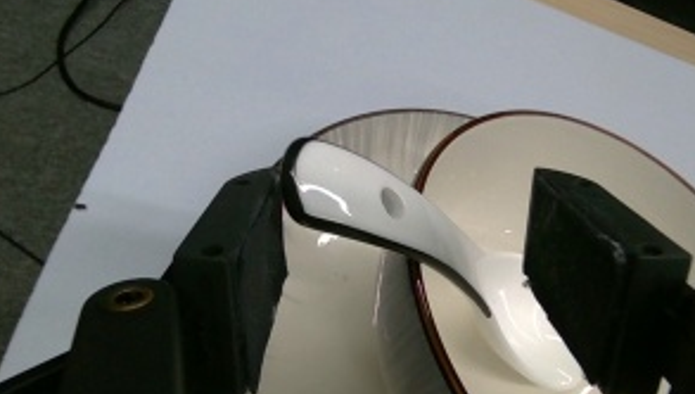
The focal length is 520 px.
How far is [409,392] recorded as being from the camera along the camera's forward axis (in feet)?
0.350

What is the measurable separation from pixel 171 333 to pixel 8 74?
1.036 meters

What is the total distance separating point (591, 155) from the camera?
0.153m

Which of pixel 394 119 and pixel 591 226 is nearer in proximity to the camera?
pixel 591 226

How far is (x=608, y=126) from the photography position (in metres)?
0.280

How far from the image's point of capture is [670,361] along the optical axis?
74mm

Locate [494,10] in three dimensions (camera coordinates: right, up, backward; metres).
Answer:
(0.090, 0.113, -0.310)

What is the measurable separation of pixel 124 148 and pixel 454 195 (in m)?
0.116

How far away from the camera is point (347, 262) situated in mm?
164

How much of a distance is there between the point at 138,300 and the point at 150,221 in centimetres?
10.3

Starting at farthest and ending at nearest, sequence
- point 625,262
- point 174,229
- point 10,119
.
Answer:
point 10,119 > point 174,229 > point 625,262

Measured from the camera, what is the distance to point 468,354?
0.500 feet

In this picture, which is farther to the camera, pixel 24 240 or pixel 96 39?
pixel 96 39

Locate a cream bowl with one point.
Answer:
(606, 183)

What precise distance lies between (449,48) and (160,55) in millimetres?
147

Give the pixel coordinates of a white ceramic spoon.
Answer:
(440, 245)

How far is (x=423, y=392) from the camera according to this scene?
10.1 cm

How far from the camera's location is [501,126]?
0.462 feet

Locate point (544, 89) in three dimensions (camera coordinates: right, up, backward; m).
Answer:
(0.109, 0.060, -0.280)

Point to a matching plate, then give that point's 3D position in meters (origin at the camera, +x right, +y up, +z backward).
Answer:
(345, 388), at (0.000, -0.053, -0.140)
